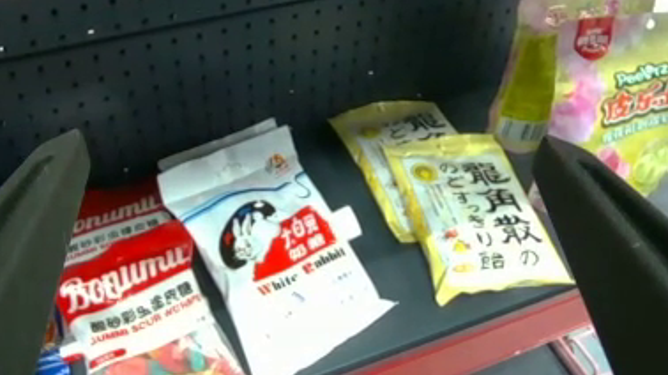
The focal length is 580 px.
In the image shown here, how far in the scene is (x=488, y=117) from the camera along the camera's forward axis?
673mm

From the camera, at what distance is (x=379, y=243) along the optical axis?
1.893 ft

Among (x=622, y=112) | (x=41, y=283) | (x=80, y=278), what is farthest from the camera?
(x=622, y=112)

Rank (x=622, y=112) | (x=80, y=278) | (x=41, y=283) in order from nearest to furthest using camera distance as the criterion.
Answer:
(x=41, y=283)
(x=80, y=278)
(x=622, y=112)

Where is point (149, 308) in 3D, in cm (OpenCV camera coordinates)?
(-15.3, 10.1, 46.4)

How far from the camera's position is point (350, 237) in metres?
0.578

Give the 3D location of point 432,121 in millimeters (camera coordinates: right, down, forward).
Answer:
(113, -77, 689)

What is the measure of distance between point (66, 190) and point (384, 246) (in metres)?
0.483

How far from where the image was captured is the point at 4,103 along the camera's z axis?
1.637ft

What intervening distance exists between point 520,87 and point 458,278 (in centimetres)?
21.7

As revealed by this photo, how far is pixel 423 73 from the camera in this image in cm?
70.6

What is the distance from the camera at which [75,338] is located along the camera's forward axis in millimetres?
453

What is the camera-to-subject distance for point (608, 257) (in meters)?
0.107

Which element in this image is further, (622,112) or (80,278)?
(622,112)

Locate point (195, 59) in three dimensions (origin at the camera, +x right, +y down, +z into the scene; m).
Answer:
(-0.138, -0.127, 0.558)

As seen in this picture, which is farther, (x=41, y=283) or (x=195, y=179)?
(x=195, y=179)

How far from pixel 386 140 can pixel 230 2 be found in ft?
0.752

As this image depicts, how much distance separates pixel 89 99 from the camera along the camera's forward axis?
535 mm

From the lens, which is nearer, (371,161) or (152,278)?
(152,278)

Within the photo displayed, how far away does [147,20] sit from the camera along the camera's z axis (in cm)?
51.2

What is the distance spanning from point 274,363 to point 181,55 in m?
0.301

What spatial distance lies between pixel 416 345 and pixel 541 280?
0.139 m

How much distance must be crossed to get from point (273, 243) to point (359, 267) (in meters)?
0.081
